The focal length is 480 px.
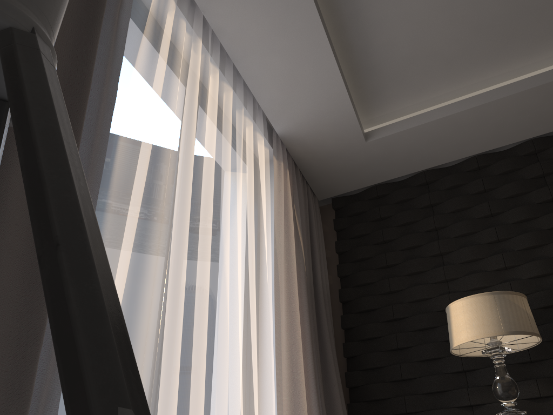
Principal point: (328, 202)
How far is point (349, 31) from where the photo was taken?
2.74m

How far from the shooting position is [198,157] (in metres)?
2.08

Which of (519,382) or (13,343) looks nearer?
(13,343)

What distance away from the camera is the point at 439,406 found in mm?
2947

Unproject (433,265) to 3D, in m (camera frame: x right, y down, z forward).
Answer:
(0.74, 0.44, 3.36)

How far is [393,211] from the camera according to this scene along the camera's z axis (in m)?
3.68

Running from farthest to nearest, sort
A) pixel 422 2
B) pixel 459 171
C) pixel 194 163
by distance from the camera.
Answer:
1. pixel 459 171
2. pixel 422 2
3. pixel 194 163

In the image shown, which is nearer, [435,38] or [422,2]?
[422,2]

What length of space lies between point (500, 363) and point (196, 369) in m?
1.55

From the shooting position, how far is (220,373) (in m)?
1.86

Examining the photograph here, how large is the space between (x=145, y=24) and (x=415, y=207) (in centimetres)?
235

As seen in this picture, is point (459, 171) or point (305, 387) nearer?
point (305, 387)

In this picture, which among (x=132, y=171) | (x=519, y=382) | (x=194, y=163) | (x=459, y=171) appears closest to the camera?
(x=132, y=171)

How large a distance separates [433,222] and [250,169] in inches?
58.7

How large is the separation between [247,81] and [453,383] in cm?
223

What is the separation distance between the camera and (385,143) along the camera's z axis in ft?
11.1

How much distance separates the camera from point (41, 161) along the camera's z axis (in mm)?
260

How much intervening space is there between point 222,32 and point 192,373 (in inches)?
66.5

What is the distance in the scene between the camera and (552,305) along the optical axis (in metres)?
2.89

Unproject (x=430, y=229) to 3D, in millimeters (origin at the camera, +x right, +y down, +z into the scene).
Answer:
(745, 198, 3472)

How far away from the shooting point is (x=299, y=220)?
3.19 m

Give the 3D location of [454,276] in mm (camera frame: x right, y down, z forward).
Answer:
(855, 505, 3234)

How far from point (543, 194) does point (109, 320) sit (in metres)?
3.38
